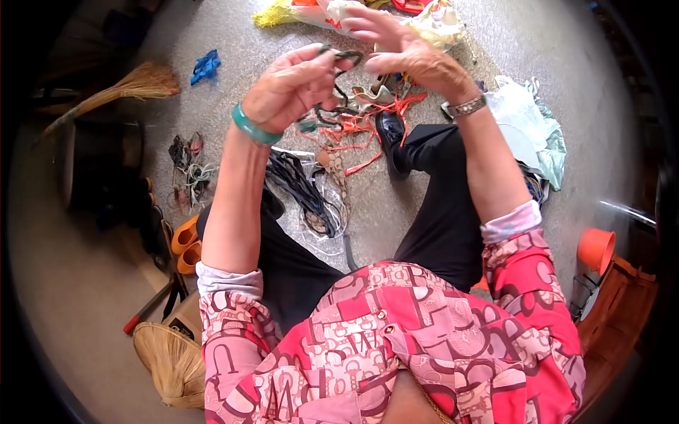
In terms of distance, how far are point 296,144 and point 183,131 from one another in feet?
1.573

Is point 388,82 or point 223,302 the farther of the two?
point 388,82

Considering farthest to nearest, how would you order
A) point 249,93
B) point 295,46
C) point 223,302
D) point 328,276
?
point 295,46, point 328,276, point 223,302, point 249,93

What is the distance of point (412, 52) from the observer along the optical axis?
0.173 metres

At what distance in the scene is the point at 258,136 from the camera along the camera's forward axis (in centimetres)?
20.1

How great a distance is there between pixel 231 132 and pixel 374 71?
15.9 centimetres

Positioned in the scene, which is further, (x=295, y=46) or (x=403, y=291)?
(x=295, y=46)

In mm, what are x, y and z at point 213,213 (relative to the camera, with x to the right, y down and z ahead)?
(-142, 2, 215)

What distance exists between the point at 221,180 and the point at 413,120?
640 millimetres

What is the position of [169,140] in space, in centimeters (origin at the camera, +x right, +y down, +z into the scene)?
(-70.4, -29.4, 65.4)

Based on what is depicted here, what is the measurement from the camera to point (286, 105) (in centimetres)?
19.9

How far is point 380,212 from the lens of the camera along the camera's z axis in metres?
0.733

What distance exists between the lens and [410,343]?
0.564ft

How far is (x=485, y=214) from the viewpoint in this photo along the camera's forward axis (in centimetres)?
23.6

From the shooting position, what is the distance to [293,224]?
73.8cm

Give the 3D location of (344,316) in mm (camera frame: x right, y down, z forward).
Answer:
(5, 123, 236)

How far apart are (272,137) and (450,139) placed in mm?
265

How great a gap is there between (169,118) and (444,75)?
3.160 feet

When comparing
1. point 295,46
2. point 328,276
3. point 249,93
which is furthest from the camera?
point 295,46

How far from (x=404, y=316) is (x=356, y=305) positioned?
0.058 m

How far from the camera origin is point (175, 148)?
65.7 centimetres

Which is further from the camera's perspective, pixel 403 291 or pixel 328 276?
pixel 328 276

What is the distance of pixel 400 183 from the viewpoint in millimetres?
706
